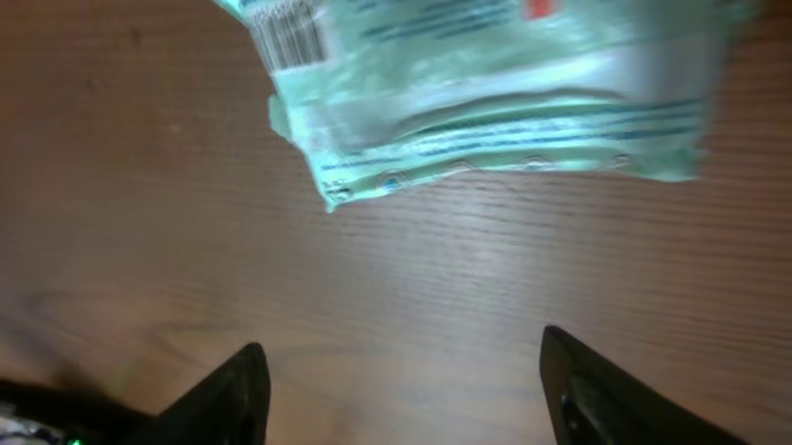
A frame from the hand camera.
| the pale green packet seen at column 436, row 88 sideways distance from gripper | Right: 0.5 inches |
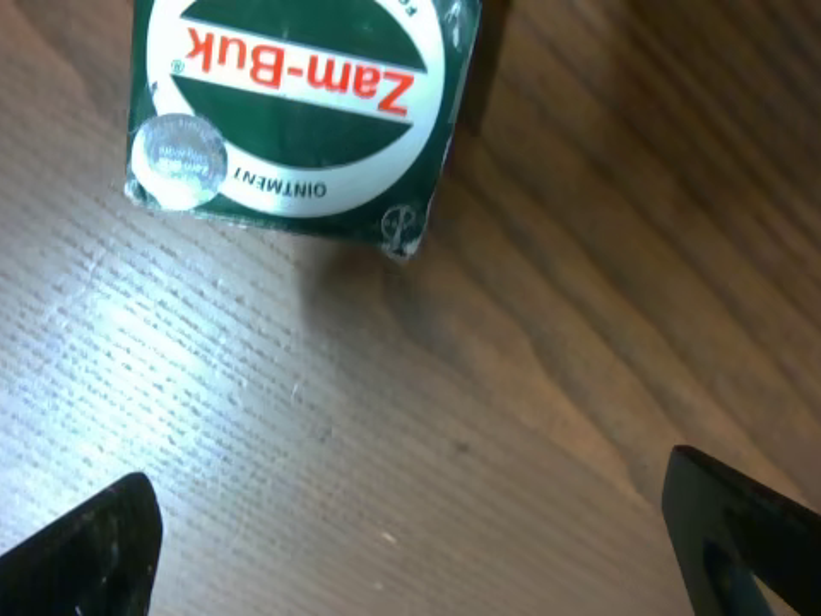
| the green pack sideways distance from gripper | Left: 0.8 inches |
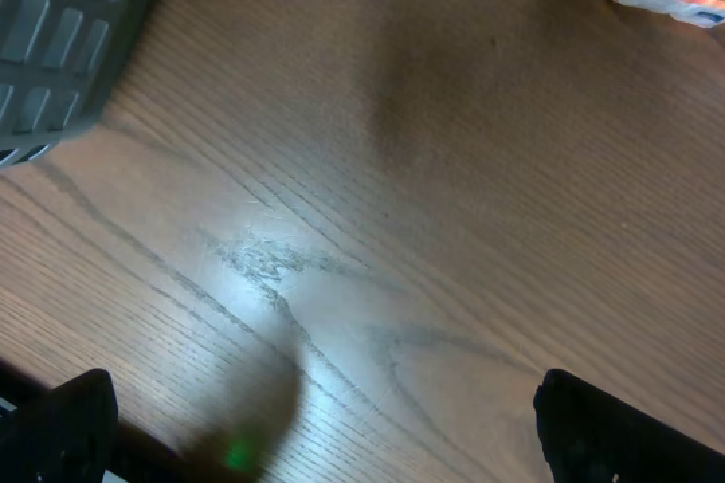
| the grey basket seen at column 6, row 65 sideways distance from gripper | Left: 4.5 inches |
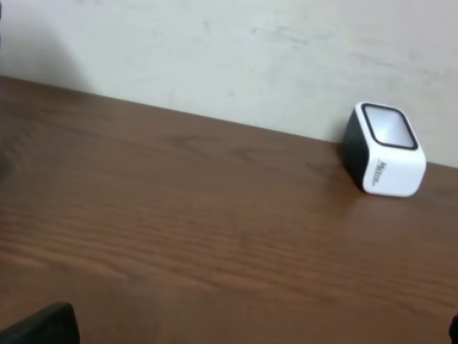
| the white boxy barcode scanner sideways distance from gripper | Right: 6.0 inches |
